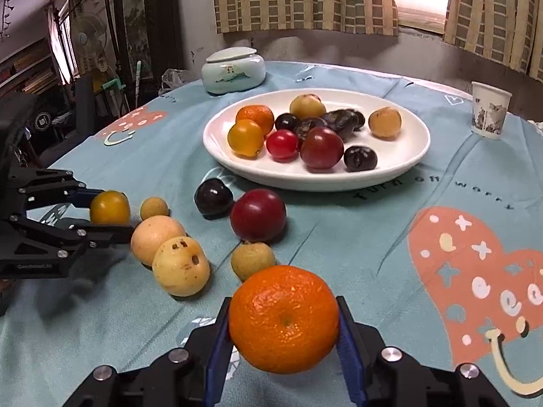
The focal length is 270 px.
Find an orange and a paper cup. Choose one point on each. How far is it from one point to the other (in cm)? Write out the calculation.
Orange: at (283, 314), depth ≈ 9.4 cm
Paper cup: at (490, 101), depth ≈ 27.7 cm
Gap across the image ≈ 38.1 cm
Depth gap = 27.7 − 9.4 = 18.3 cm
Distance = √(gap across the image² + depth gap²) = √(38.1² + 18.3²) = 42.3 cm
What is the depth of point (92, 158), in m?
0.343
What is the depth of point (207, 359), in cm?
7.5
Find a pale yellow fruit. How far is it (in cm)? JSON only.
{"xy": [181, 267], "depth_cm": 15.4}
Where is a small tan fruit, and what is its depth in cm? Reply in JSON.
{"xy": [154, 205], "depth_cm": 21.7}
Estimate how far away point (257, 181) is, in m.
0.226
